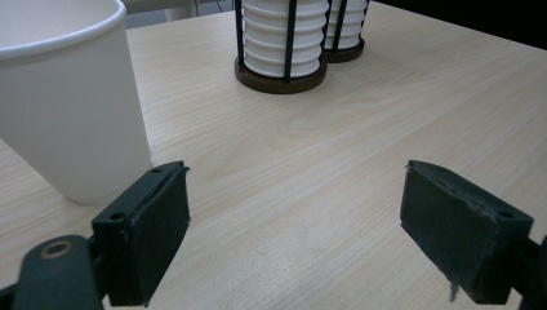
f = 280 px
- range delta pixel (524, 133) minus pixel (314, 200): 63mm
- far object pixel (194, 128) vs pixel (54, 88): pixel (194, 128)
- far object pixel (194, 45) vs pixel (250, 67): pixel (194, 45)
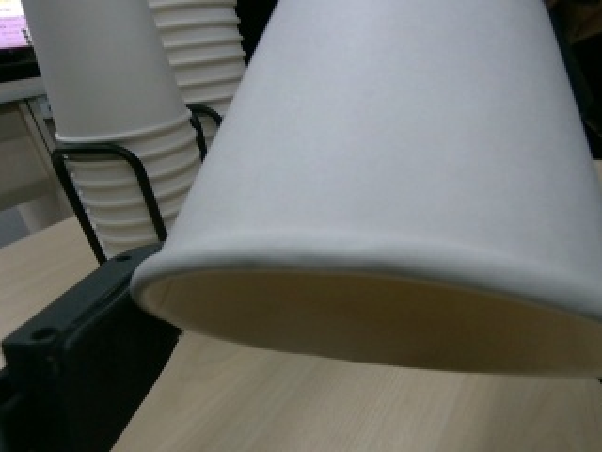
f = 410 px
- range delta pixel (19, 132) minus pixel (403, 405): 1211mm
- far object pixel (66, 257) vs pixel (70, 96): pixel (66, 257)
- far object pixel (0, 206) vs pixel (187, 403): pixel (0, 206)
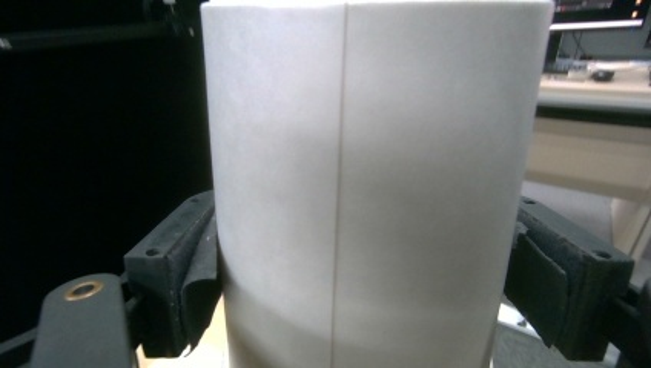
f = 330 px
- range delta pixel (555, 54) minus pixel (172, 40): 454mm
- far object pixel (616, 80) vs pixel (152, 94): pixel (616, 80)
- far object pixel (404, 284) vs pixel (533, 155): pixel (533, 155)
